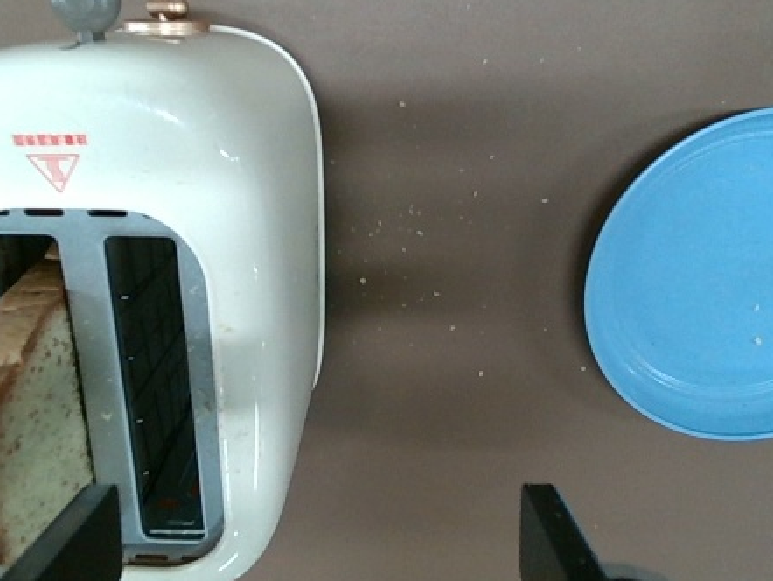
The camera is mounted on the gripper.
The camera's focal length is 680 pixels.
- wrist cam up-down from the tool axis to the blue plate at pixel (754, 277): Up 2 centimetres.
- sideways and up-down TCP shift to the toaster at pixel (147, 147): Left 6 centimetres; up 9 centimetres.
- the slice forward distance from tips along the approach axis: 3 centimetres.
- tool tip to the blue plate along axis: 23 centimetres.
- TCP lateral offset to the blue plate: Right 24 centimetres.
- TCP lateral offset to the slice: Left 10 centimetres.
